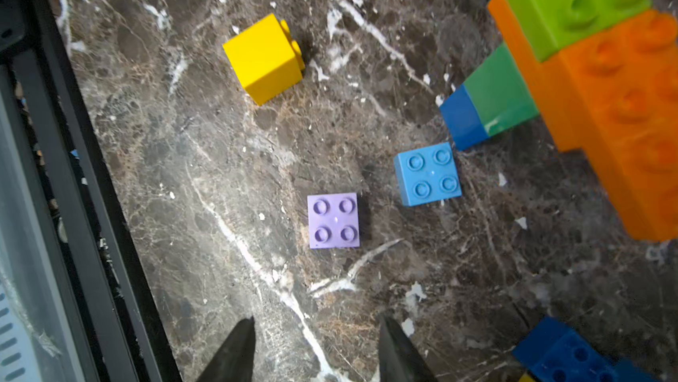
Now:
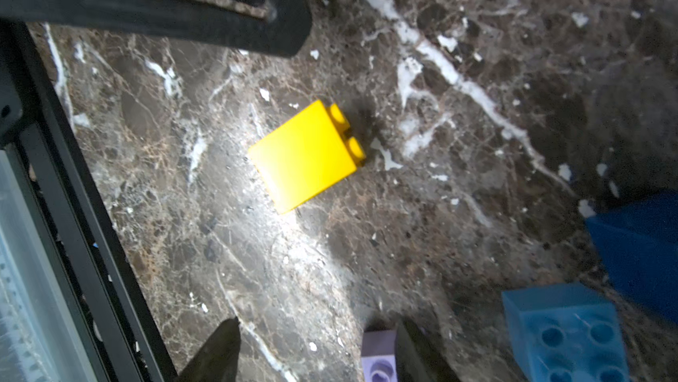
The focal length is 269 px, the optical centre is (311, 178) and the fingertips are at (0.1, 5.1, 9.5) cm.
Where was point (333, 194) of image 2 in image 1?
[282, 98]
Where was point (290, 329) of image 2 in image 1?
[244, 204]
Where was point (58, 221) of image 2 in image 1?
[39, 132]
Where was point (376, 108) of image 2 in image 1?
[313, 40]
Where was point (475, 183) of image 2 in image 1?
[375, 87]
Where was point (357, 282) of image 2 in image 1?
[297, 161]
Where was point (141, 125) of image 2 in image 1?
[133, 50]
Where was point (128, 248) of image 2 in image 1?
[107, 150]
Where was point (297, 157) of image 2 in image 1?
[257, 50]
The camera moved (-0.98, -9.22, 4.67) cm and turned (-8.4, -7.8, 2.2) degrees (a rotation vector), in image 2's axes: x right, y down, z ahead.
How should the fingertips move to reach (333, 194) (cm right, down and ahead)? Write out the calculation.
Same point in image 1: (282, 98)
Lens distortion: small
Corrected for the turn = (282, 98) rotated by (8.4, 7.8, -2.2) degrees = (314, 54)
Disparity in y = 54 - 194 = -140 px
Pixels from centre = 54 - 178 = -124 px
Depth = (focal length * move down - pixels from centre * move ahead) / disparity = (269 * (-9.22) - (-124) * 4.67) / (-140) = (-2480.18 - (-579.08)) / (-140) = -1901.1 / (-140) = 13.6 cm
Right of the camera = (x - centre x) * depth / focal length = (333 - 311) * 13.6 / 269 = 1.1 cm
Down from the camera = (y - centre y) * depth / focal length = (194 - 178) * 13.6 / 269 = 0.8 cm
From the fingertips = (right, down, depth) - fingertips = (1.1, 0.8, 13.6) - (0.1, 5.1, 9.5) = (1.0, -4.3, 4.1) cm
Between the fingers? no
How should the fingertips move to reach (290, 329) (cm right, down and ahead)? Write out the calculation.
Same point in image 1: (244, 204)
Lens distortion: small
Corrected for the turn = (244, 204) rotated by (8.4, 7.8, -2.2) degrees = (282, 166)
Disparity in y = 166 - 329 = -163 px
Pixels from centre = 166 - 178 = -12 px
Depth = (focal length * move down - pixels from centre * move ahead) / disparity = (269 * (-9.22) - (-12) * 4.67) / (-163) = (-2480.18 - (-56.04)) / (-163) = -2424.14 / (-163) = 14.9 cm
Right of the camera: about -1.2 cm
Down from the camera: about 7.8 cm
From the fingertips = (right, down, depth) - fingertips = (-1.2, 7.8, 14.9) - (0.1, 5.1, 9.5) = (-1.3, 2.7, 5.4) cm
Between the fingers? no
